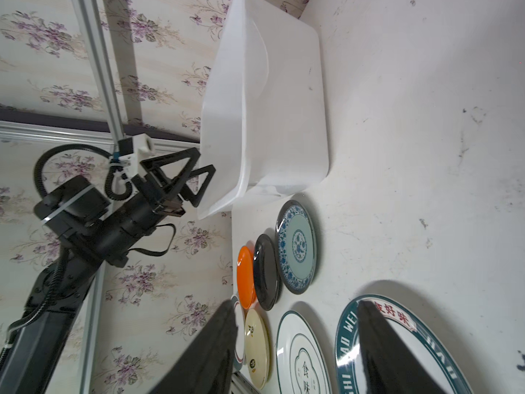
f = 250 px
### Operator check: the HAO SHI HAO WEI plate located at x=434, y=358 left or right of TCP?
Right.

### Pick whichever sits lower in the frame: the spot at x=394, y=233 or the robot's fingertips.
The robot's fingertips.

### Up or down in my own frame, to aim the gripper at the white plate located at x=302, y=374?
Down.

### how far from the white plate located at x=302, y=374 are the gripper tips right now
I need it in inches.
Approx. 16.7 inches.

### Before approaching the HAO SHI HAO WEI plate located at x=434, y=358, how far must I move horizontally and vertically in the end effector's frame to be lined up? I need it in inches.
Right by 5.0 inches; down by 5.9 inches.

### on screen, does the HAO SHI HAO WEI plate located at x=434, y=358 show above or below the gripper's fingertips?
Below.

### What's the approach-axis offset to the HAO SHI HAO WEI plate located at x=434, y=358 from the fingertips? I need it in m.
Approx. 0.066 meters.

